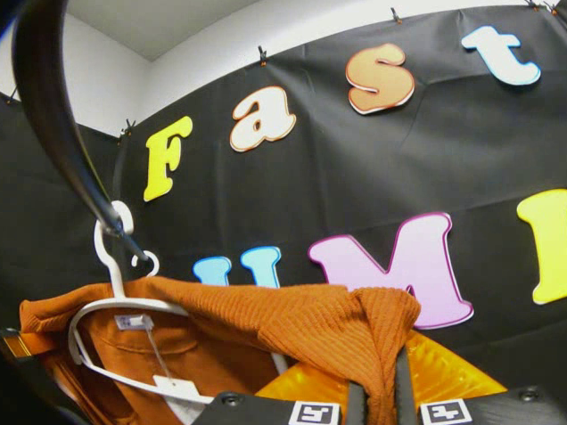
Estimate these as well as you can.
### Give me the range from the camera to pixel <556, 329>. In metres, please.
About 0.363 m.

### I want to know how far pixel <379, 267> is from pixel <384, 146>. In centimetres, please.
Best guess: 33.2 cm.

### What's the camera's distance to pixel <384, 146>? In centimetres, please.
Roughly 64.4 cm.

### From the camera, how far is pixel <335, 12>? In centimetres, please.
Pixel <335, 12> sits about 120.9 cm away.

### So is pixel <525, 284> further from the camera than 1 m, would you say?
no

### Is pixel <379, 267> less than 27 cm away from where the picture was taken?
no

